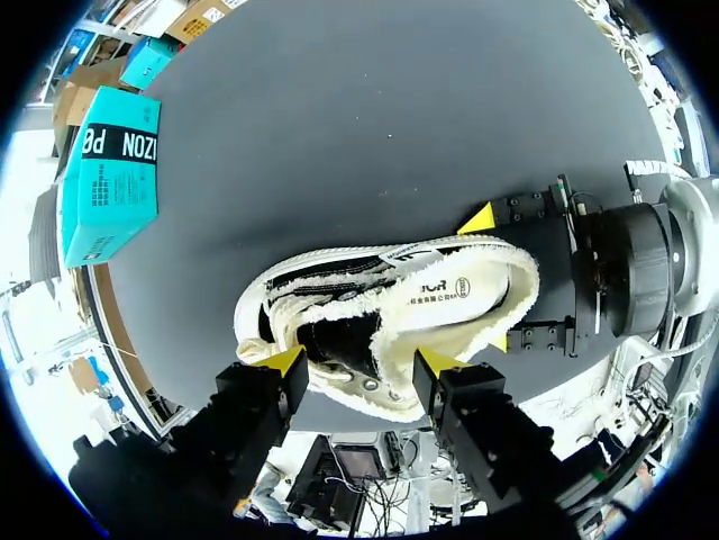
Give the depth of the spot at x=549, y=295 relative to the camera. [meters] Digits only. -> 0.178
Give the depth of the spot at x=269, y=86 relative to the camera. [meters] Digits only. -> 0.195
Give the depth of the spot at x=158, y=246 relative to the camera. [meters] Digits only. -> 0.264
Give the depth of the spot at x=307, y=115 relative to the camera. [meters] Digits only. -> 0.195
Give the depth of the spot at x=179, y=271 relative to the camera. [meters] Digits only. -> 0.259
Give the depth of the spot at x=380, y=136 relative to the camera. [meters] Digits only. -> 0.187
How far into the scene is the spot at x=276, y=254, counting from the camera (meters)? Digits only. -> 0.223
